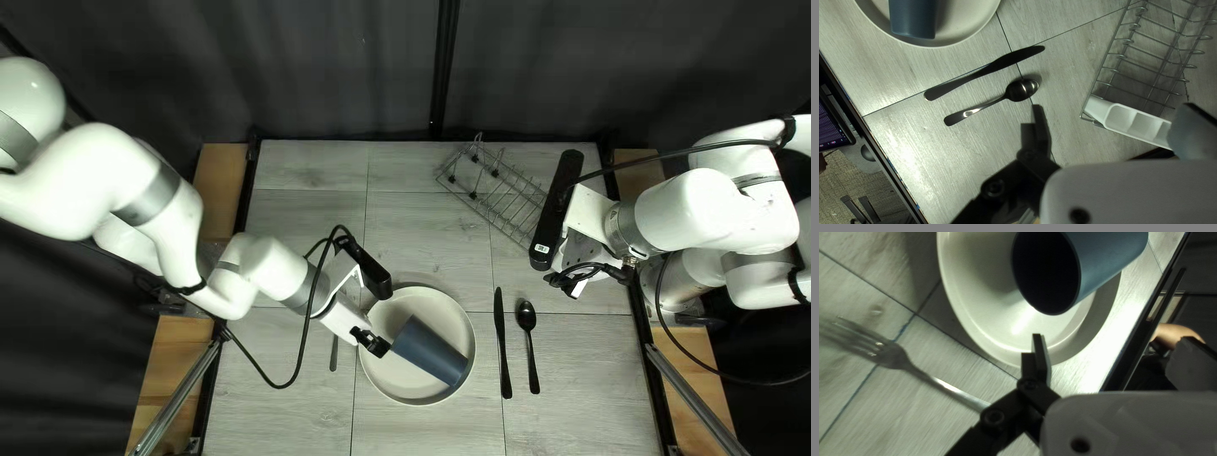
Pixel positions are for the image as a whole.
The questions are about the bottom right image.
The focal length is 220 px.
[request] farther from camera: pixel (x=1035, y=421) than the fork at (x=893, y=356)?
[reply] no
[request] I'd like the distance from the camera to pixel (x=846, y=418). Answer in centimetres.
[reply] 20.3
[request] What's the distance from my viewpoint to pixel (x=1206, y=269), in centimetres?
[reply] 115.5
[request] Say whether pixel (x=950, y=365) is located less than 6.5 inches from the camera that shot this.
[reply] no
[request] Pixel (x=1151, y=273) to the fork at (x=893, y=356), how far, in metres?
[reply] 0.435
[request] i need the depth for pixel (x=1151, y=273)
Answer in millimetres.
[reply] 406
